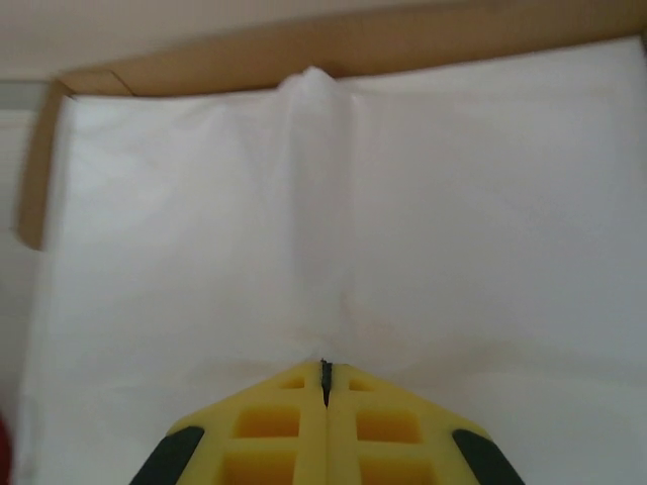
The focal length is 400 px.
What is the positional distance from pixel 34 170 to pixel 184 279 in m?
0.067

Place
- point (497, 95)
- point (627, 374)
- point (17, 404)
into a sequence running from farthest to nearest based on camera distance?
point (17, 404)
point (497, 95)
point (627, 374)

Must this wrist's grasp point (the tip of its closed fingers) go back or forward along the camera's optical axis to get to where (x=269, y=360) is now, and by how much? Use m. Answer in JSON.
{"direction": "forward", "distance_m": 0.022}

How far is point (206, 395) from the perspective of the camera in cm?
11.6

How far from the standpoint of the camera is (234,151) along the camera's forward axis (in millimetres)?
136

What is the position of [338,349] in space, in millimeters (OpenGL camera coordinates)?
(5, -31, -115)

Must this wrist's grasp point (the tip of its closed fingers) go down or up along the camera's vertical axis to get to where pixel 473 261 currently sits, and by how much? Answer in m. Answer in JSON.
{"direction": "up", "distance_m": 0.028}

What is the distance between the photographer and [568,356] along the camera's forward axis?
0.109 m

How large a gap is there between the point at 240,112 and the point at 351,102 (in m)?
0.039

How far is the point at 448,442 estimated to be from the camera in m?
0.059

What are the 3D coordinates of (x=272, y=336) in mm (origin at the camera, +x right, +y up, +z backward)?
(-15, -28, -118)

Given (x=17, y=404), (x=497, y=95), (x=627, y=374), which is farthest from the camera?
(x=17, y=404)

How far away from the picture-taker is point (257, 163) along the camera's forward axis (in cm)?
13.3

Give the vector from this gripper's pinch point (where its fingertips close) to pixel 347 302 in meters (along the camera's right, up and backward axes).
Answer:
(0.006, 0.016, -0.024)

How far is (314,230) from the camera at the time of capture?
4.89 inches

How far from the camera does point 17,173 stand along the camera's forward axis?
204mm

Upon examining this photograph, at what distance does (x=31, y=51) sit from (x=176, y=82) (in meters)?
0.125

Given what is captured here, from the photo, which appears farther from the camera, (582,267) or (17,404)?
(17,404)

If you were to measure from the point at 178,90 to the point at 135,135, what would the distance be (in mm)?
24

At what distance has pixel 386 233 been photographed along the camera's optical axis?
123mm

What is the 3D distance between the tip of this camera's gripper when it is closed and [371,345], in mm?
25

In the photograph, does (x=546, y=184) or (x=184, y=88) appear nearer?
(x=546, y=184)

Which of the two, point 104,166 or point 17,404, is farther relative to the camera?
point 17,404

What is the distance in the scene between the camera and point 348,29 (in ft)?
0.467

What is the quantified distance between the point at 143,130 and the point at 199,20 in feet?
0.236

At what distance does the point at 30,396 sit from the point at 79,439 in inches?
0.89

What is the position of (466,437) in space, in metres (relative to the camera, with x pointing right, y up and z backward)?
(0.022, -0.030, -0.060)
